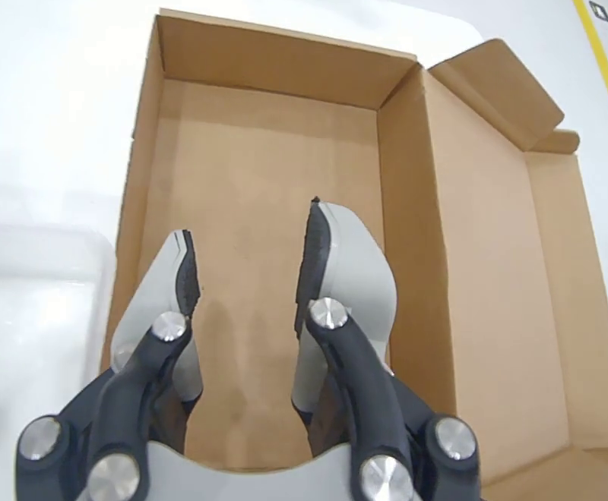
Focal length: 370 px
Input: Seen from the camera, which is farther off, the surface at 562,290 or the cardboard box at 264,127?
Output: the surface at 562,290
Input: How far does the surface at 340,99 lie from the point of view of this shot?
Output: 13.2 inches
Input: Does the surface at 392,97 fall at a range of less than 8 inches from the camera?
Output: nope
